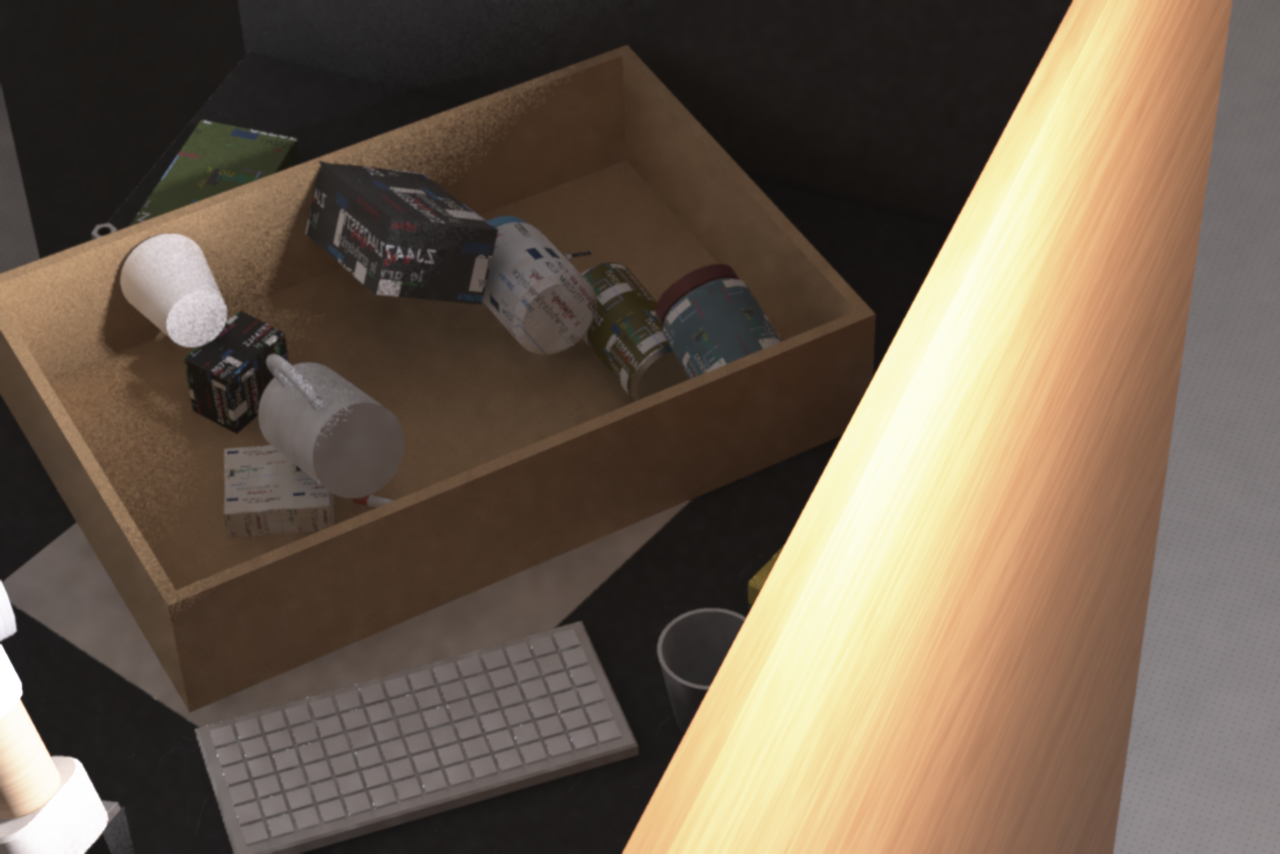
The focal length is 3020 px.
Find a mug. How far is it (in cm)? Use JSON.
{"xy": [330, 428], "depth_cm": 227.5}
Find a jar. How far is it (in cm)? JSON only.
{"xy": [537, 289], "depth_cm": 240.8}
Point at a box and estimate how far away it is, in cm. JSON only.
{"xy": [233, 371], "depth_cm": 241.7}
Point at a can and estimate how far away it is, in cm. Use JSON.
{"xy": [630, 333], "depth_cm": 243.5}
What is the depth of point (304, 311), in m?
2.556
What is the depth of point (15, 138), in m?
3.637
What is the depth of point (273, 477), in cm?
237.7
